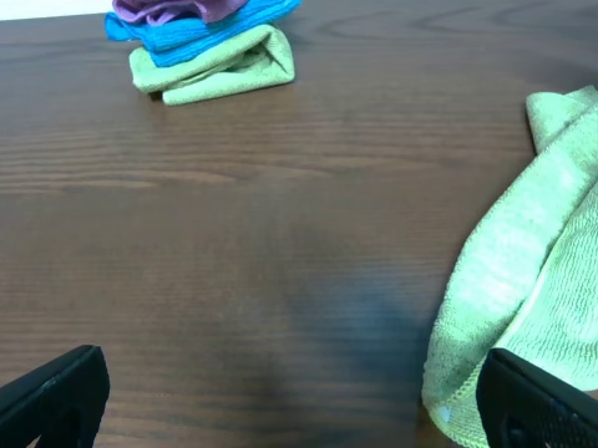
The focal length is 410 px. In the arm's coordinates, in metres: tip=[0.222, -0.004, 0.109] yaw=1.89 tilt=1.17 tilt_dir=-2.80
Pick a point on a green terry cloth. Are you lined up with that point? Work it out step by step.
Green terry cloth: pixel (248, 64)
Spot straight below the gripper: below the image
Error right in the image: about -0.044 m
Error up in the image: about 0.337 m
Image right, in the arm's axes = (cos(yaw), sin(yaw)) = (cos(1.89), sin(1.89)) = (-0.314, 0.949)
Image up, in the arm's axes = (-sin(yaw), cos(yaw)) = (-0.949, -0.314)
Move = error right * image right + error up * image up = -0.044 * (-0.314, 0.949) + 0.337 * (-0.949, -0.314) = (-0.306, -0.148) m
Goal = tip + move = (0.222, -0.004) + (-0.306, -0.148) = (-0.084, -0.152) m
Length of the move = sqrt((-0.306)^2 + (-0.148)^2) = 0.340 m
Lined up (within 0.02 m)? 0.340 >= 0.02, so no
